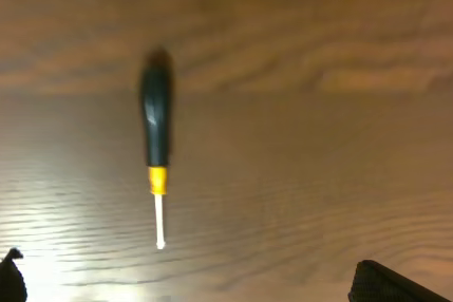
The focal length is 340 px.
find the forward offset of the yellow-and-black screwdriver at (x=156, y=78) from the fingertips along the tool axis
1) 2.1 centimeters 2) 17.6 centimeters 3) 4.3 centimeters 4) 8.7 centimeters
2)
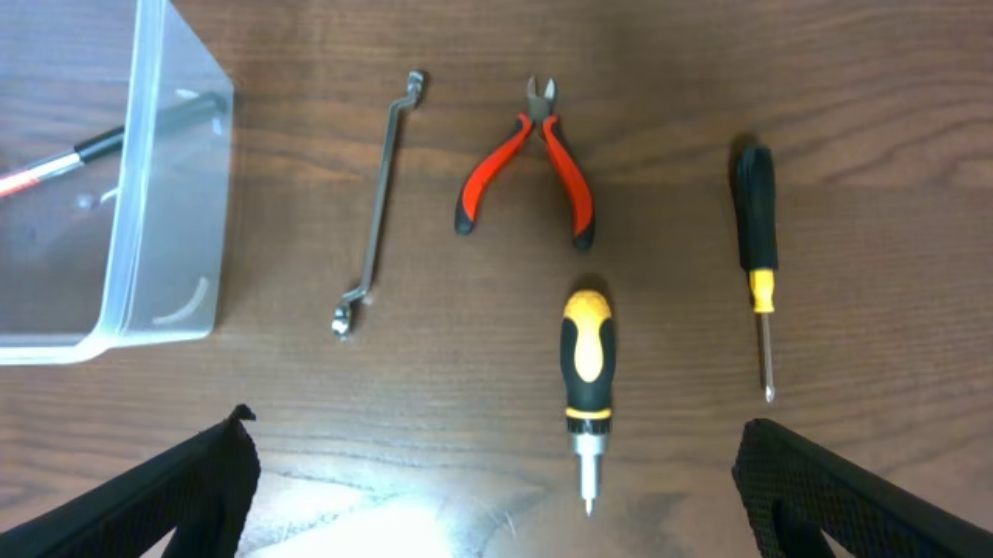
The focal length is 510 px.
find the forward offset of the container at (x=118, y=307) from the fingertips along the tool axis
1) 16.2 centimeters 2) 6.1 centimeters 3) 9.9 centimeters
3)
